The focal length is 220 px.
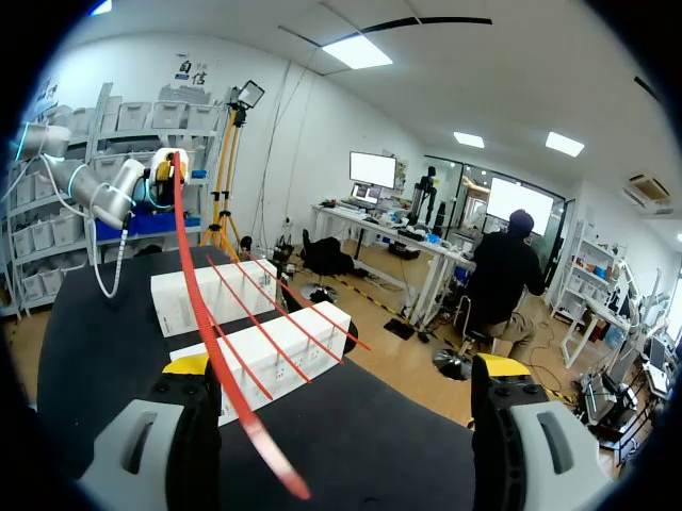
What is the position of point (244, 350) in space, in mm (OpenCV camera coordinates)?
(-127, 112, 243)

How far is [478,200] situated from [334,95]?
4204mm

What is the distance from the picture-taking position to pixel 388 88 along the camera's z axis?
2.59 m

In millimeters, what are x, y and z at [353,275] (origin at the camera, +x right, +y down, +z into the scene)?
(83, 182, 2792)

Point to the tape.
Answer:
(218, 361)

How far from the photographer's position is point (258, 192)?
254.4cm

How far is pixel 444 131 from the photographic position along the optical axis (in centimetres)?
374.7

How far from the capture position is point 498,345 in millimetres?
1647

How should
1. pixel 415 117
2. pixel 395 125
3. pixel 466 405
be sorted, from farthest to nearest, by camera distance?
pixel 395 125 > pixel 415 117 > pixel 466 405

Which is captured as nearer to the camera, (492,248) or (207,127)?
(492,248)

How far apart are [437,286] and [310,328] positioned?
169.0 cm

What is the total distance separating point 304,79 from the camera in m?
2.25

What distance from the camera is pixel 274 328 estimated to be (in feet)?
0.98

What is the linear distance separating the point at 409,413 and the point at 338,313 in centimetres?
21.7

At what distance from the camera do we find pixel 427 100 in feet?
8.65

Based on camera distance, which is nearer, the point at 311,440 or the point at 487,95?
the point at 311,440

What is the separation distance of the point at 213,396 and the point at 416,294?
220.9 centimetres

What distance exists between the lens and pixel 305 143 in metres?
2.77
